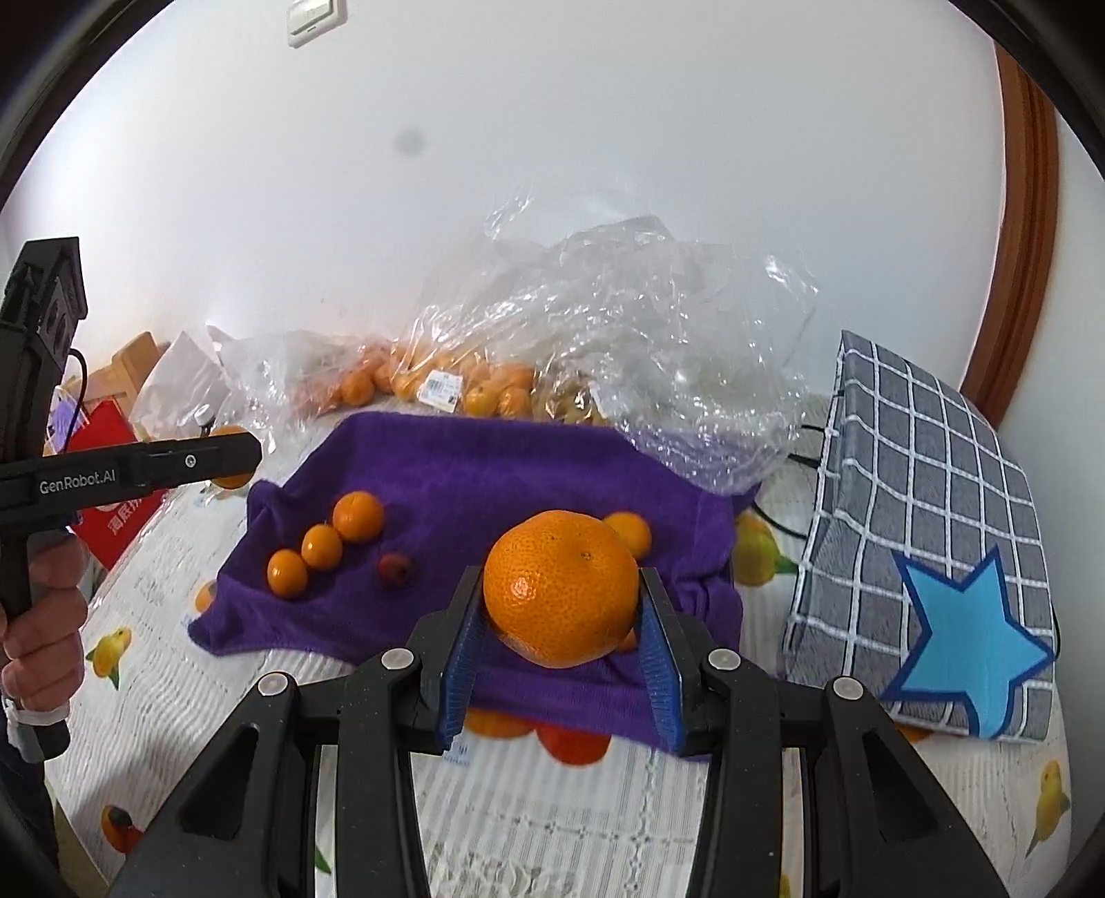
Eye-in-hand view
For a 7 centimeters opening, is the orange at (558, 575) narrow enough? Yes
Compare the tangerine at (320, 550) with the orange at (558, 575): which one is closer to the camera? The orange
